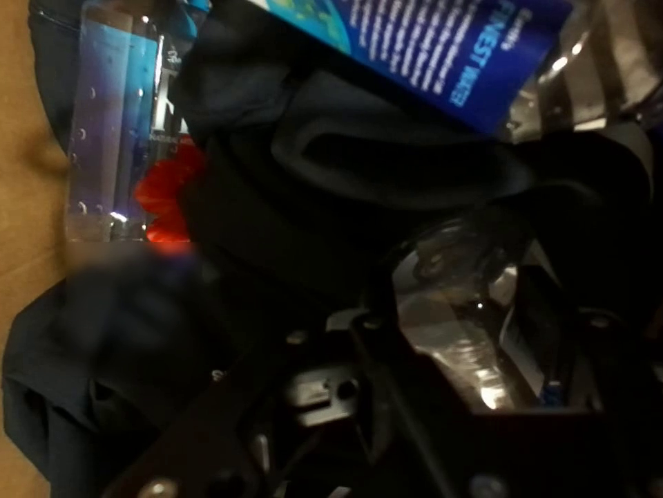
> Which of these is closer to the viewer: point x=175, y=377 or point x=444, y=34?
Point x=444, y=34
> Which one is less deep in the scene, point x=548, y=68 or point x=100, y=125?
Point x=548, y=68
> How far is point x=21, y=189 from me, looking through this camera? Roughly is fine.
27 centimeters
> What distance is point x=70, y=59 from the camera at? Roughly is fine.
26 centimeters
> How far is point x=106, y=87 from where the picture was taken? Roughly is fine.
25 centimeters
